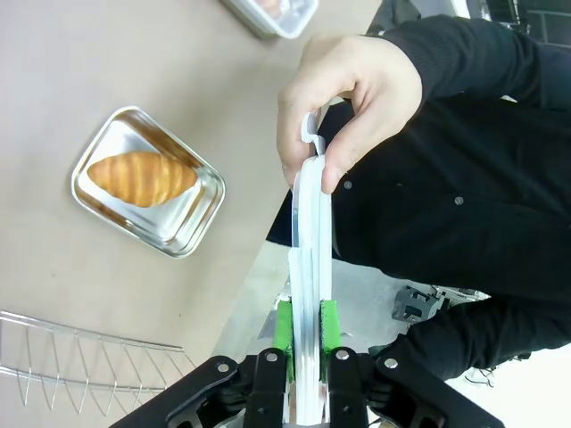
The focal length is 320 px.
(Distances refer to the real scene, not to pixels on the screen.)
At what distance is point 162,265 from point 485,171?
0.48 metres

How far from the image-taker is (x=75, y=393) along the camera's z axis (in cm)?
35.6

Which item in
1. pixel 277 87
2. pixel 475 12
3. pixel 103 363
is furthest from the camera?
pixel 475 12

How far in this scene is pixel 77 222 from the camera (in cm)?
34.4

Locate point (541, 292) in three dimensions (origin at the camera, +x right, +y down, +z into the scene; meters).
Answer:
(0.354, 0.099, 0.344)

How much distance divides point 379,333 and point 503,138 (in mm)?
2931

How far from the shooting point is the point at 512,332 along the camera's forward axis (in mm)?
384

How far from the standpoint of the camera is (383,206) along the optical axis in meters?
0.50

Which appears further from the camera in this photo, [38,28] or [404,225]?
[404,225]

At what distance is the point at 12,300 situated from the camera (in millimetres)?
289

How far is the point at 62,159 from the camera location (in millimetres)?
316

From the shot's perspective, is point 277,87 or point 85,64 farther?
point 277,87

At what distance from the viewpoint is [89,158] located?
0.34 metres

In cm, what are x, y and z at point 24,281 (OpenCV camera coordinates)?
(-32.0, 7.3, 30.1)

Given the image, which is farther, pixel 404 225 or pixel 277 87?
pixel 277 87

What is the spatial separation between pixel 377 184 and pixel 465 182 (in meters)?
0.14

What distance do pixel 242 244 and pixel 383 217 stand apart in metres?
0.23

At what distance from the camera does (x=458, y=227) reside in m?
0.42

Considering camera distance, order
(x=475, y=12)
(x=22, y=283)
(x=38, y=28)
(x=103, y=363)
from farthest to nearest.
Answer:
(x=475, y=12)
(x=103, y=363)
(x=22, y=283)
(x=38, y=28)

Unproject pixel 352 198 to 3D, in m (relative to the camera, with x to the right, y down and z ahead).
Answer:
(0.113, -0.039, 0.541)

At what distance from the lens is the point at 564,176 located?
1.056 feet

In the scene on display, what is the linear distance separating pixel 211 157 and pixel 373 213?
269mm

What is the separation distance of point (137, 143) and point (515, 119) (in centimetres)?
52.7
